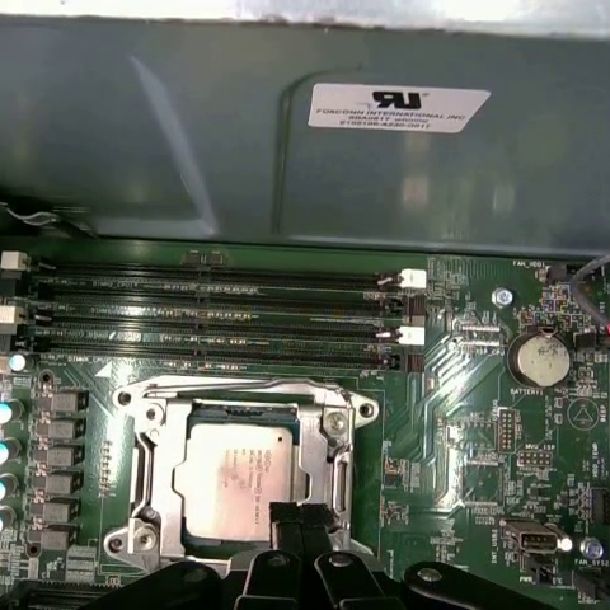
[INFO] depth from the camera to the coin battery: 0.190m
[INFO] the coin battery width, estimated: 0.023m
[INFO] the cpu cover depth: 0.193m
